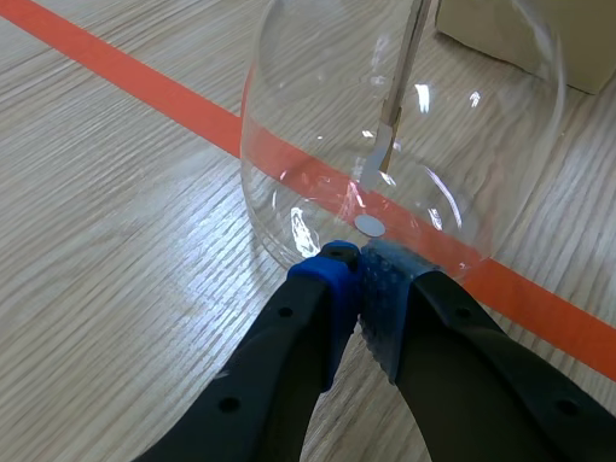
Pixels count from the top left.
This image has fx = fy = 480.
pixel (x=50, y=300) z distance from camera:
159 mm
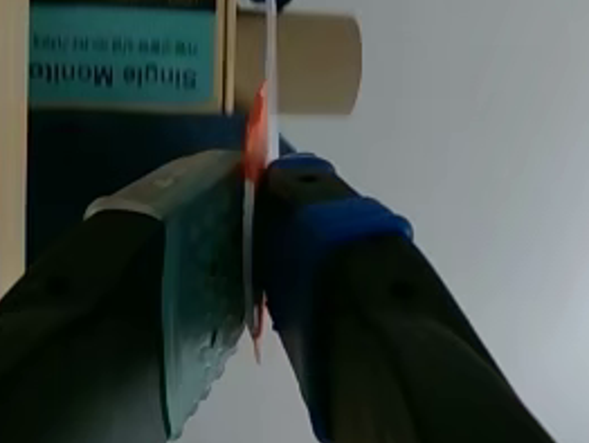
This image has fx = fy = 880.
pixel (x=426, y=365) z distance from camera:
79 mm
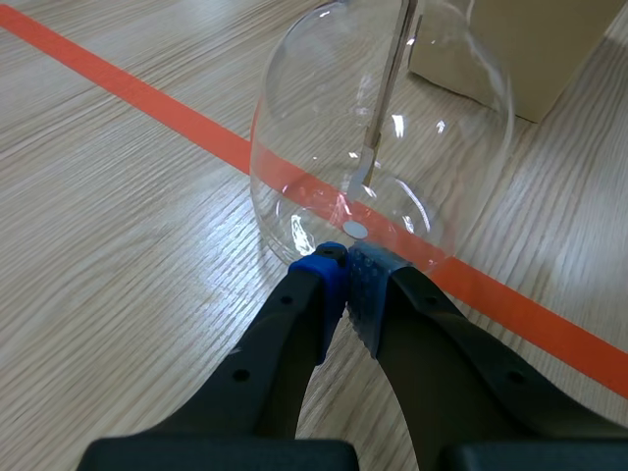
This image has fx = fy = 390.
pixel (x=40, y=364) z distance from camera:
139 mm
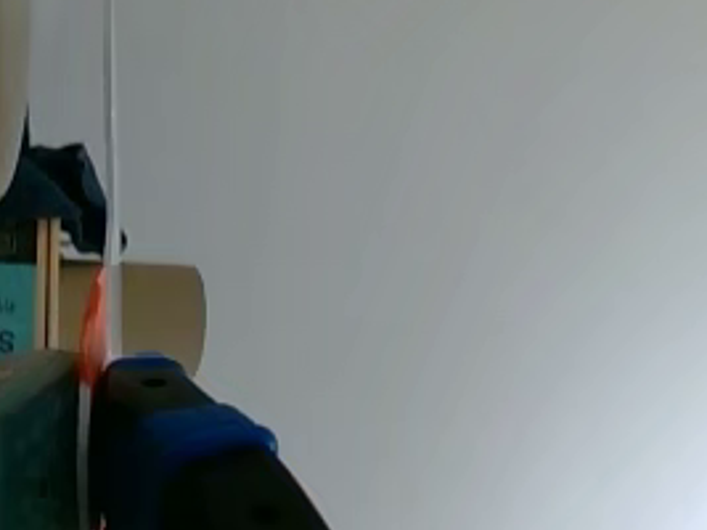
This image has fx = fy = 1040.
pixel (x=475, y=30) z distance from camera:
1043 mm
